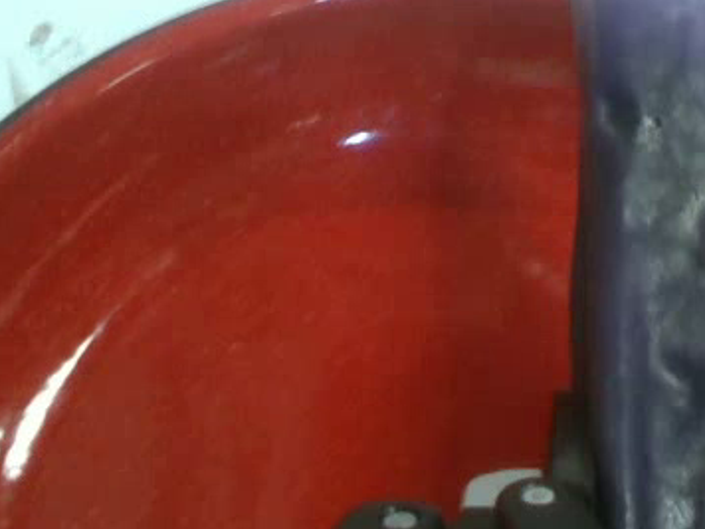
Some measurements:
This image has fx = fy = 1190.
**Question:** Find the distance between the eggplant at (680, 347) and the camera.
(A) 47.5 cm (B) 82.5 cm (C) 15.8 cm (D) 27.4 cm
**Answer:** (C)

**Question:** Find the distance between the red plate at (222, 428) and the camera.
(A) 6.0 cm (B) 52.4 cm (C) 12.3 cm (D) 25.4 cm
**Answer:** (D)

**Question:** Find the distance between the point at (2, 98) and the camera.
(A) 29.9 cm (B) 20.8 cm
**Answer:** (A)

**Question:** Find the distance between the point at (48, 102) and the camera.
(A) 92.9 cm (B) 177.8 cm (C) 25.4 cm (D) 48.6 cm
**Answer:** (C)

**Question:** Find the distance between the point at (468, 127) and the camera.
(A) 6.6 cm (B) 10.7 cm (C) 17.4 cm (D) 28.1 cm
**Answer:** (D)

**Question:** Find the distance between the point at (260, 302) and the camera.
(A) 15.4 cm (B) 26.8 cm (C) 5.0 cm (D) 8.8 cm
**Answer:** (B)

